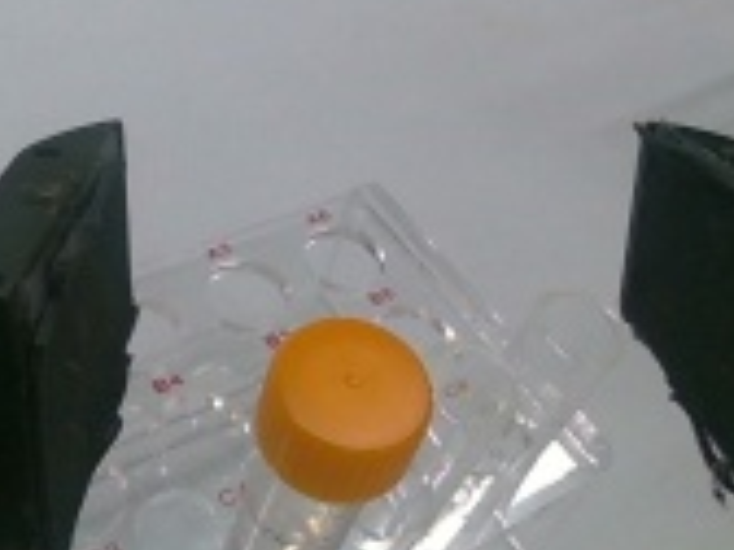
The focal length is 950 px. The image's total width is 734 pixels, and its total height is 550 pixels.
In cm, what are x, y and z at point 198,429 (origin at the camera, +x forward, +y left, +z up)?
(16.9, 3.0, -2.7)

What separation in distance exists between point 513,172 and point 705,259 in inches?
10.14

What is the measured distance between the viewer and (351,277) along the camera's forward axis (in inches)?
7.88

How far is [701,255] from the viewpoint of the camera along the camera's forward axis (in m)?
0.094

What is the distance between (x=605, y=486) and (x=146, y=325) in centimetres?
14.5

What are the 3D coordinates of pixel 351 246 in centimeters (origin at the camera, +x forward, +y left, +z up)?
(20.5, 0.4, 0.6)

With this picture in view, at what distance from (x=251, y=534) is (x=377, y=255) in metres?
0.079

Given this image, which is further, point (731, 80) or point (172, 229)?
point (731, 80)

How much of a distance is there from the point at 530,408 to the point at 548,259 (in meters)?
0.142

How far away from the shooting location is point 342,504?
0.389ft

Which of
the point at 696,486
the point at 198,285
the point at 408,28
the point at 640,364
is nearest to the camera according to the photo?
the point at 198,285

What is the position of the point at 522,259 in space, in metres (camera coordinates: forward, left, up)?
(0.318, -0.050, 0.006)

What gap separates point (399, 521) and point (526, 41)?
0.286 meters

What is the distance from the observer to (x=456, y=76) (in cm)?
37.7

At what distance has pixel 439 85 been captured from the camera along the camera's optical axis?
14.63 inches

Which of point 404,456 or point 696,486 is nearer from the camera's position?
point 404,456

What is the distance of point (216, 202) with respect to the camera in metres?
0.302

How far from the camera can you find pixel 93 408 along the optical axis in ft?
0.296

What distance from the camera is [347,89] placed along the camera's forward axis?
356 mm

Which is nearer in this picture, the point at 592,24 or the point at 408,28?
the point at 408,28

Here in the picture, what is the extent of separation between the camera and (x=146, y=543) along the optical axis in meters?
0.153

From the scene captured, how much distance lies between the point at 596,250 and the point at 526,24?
134 mm

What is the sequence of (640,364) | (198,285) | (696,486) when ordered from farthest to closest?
(640,364)
(696,486)
(198,285)
